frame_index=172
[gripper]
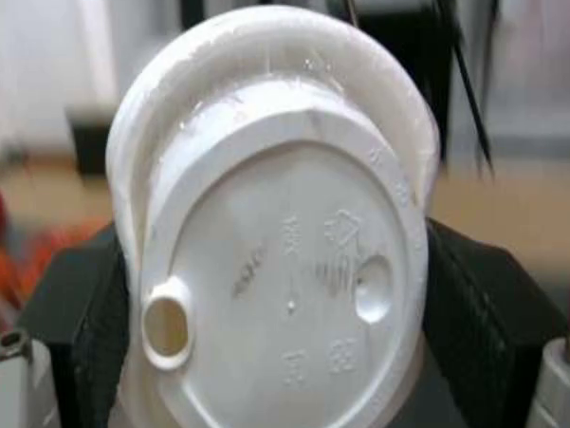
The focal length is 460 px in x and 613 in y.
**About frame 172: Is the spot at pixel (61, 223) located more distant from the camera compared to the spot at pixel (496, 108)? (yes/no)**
no

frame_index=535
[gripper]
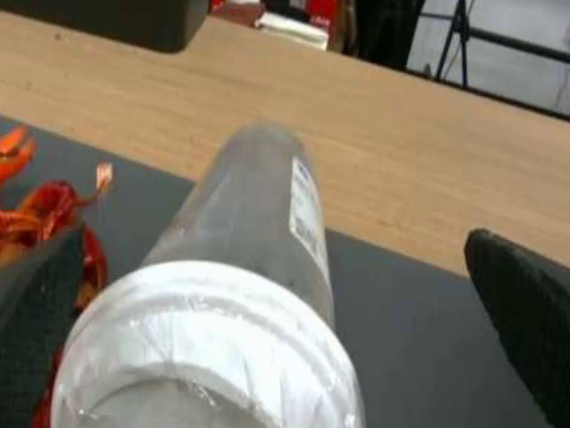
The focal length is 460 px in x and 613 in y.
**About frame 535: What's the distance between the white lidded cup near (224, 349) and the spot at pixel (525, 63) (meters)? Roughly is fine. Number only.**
2.7

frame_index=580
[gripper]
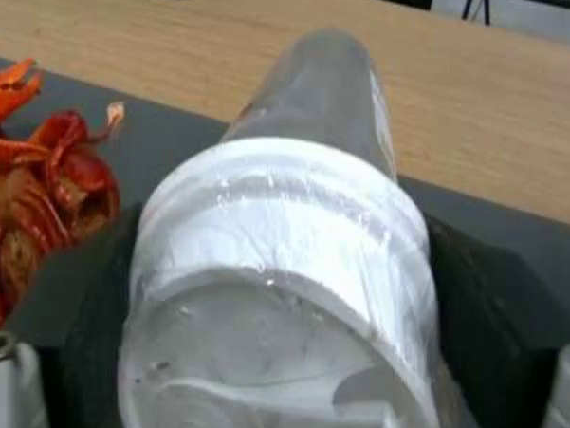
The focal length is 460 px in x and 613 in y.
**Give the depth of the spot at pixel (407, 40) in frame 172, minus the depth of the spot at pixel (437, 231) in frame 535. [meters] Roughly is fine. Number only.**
2.2

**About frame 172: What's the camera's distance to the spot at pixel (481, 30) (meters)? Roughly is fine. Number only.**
2.3

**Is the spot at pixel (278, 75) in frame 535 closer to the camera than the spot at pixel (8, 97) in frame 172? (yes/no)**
yes

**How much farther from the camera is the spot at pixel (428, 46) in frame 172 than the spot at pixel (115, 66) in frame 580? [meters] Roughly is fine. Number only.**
1.7

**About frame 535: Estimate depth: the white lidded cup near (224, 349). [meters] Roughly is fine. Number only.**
0.1

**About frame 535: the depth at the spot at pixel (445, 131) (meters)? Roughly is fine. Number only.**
0.4

